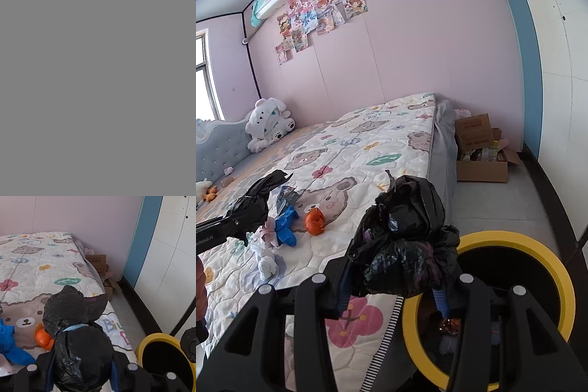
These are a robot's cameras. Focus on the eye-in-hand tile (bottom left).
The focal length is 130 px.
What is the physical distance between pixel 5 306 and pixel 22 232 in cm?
138.3

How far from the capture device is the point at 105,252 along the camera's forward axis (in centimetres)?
164.9

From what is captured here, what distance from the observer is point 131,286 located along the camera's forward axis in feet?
5.273

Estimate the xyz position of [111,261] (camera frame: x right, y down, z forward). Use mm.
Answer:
(189, -430, 1733)

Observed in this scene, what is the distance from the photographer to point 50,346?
0.233 m

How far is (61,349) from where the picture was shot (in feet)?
0.271

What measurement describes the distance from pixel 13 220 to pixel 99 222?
102.2cm

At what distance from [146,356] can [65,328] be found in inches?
15.27

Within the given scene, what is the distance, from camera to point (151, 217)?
3.911 ft

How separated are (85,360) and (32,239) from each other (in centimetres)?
132.8

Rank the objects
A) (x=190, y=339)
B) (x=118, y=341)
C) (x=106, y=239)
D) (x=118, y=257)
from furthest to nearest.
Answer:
(x=118, y=257) → (x=106, y=239) → (x=118, y=341) → (x=190, y=339)

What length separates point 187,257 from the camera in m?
0.808

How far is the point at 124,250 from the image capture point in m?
1.675

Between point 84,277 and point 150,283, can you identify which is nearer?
point 84,277

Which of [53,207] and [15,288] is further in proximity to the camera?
[53,207]

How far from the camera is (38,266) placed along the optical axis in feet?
1.942

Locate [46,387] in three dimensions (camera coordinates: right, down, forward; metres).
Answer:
(-0.028, 0.053, 0.058)

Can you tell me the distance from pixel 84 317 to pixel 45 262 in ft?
2.037

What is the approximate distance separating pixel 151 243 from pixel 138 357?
1.242m

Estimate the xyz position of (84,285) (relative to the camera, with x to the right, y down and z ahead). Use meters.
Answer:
(-0.052, -0.033, 0.511)

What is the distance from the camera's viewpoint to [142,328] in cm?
129.0

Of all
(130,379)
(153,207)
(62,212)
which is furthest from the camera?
(62,212)

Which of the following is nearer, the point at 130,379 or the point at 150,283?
the point at 130,379
